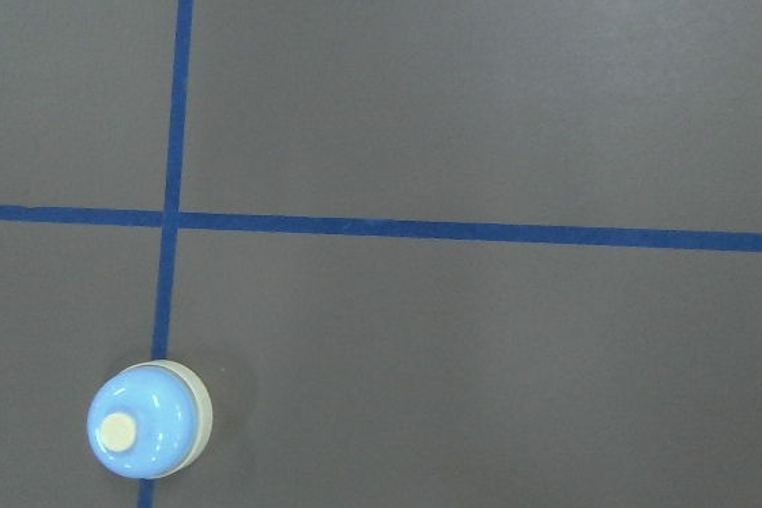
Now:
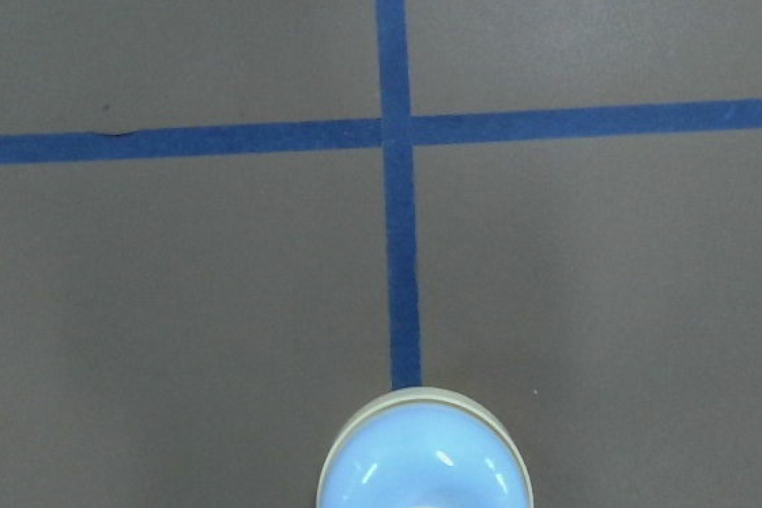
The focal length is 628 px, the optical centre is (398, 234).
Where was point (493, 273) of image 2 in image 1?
[210, 302]
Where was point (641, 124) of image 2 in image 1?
[298, 227]
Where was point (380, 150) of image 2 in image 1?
[159, 229]
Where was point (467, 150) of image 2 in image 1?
[205, 233]
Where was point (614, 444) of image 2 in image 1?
[260, 403]
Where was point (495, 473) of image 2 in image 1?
[168, 404]
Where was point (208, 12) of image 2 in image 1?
[83, 145]
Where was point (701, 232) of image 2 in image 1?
[322, 291]
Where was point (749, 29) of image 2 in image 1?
[365, 177]
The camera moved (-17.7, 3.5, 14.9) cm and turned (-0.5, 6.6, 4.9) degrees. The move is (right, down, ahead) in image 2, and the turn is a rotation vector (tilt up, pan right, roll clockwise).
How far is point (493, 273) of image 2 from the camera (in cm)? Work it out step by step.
Match in image 1: (210, 302)
Lens distortion: small
With the camera's turn undone = (210, 302) rotated by (0.5, -6.6, -4.9) degrees = (135, 319)
Shift in x = 135 − 493 = -358 px
Pixels from centre = 135 − 398 = -263 px
Depth = (focal length × move right − pixels from centre × move ahead) ÷ shift = (628 × (-17.7) − (-263) × 14.9) ÷ (-358) = (-11115.6 − (-3918.7)) ÷ (-358) = -7196.9 ÷ (-358) = 20.1 cm
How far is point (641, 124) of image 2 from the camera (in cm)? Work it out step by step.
Match in image 1: (298, 227)
Lens distortion: small
With the camera's turn undone = (298, 227) rotated by (0.5, -6.6, -4.9) degrees = (222, 233)
Shift in x = 222 − 641 = -419 px
Pixels from centre = 222 − 398 = -176 px
Depth = (focal length × move right − pixels from centre × move ahead) ÷ shift = (628 × (-17.7) − (-176) × 14.9) ÷ (-419) = (-11115.6 − (-2622.4)) ÷ (-419) = -8493.2 ÷ (-419) = 20.3 cm
